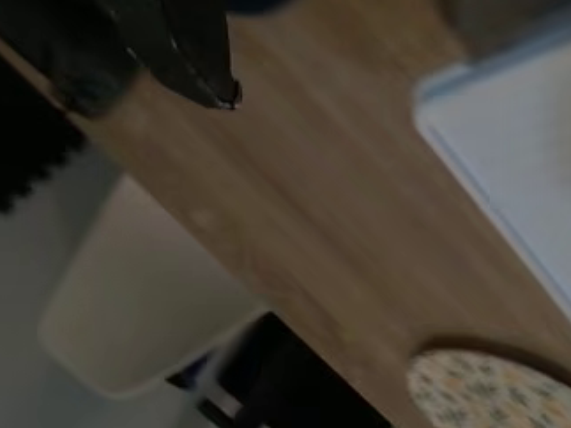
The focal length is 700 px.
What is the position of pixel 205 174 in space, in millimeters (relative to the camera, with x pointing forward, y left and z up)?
(501, 54, 29)

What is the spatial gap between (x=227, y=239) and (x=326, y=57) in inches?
9.69

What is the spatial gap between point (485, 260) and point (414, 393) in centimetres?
19.9

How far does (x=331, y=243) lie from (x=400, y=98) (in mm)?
160

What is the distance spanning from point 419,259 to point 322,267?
0.10m

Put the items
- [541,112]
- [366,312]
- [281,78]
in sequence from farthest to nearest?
[366,312] → [281,78] → [541,112]

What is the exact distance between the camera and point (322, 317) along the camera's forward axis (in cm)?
56.3

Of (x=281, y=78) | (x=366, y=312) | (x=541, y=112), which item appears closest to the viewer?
(x=541, y=112)

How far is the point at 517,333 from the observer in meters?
0.42

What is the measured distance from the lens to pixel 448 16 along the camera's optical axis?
279 mm

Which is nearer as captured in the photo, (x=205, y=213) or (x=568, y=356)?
(x=568, y=356)

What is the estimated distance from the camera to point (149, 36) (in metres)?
0.09

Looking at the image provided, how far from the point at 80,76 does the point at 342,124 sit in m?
0.16

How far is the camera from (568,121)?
21.8 centimetres

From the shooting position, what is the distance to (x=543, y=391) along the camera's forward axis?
443 mm

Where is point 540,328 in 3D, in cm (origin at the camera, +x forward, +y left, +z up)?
(40.2, -15.0, -6.7)

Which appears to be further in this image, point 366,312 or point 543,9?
point 366,312

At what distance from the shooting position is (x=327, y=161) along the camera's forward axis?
1.332 ft

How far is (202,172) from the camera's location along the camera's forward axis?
0.50 metres

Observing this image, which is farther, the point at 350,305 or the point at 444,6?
the point at 350,305

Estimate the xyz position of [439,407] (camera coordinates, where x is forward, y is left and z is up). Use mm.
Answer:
(548, -121, -152)

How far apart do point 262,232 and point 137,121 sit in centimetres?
11.6

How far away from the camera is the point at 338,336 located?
0.58 metres
